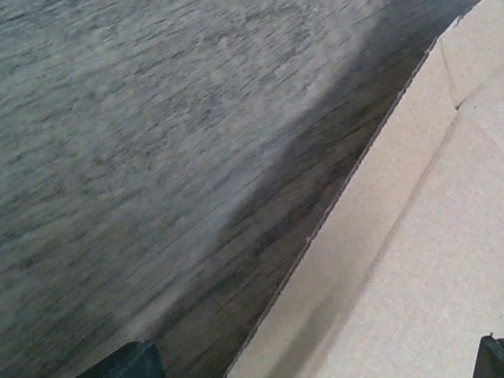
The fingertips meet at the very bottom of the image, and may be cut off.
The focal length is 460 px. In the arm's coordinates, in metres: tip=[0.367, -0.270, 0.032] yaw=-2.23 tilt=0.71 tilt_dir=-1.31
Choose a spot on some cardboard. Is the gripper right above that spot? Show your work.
Cardboard: at (433, 254)
Where the gripper would land: (283, 351)
Gap right in the image: about 0.050 m
Gap up in the image: about 0.022 m
Image right, in the arm's axes = (cos(yaw), sin(yaw)) = (cos(-2.23), sin(-2.23)) = (-0.612, -0.790)
Image up, in the arm's axes = (-sin(yaw), cos(yaw)) = (0.790, -0.612)
Move = gap right * image right + gap up * image up = 0.050 * (-0.612, -0.790) + 0.022 * (0.790, -0.612) = (-0.013, -0.053) m
Target = tip + move = (0.367, -0.270) + (-0.013, -0.053) = (0.354, -0.323) m
Length of the move = sqrt((-0.013)^2 + (-0.053)^2) = 0.055 m
Lined up (within 0.02 m)? 0.055 >= 0.02, so no
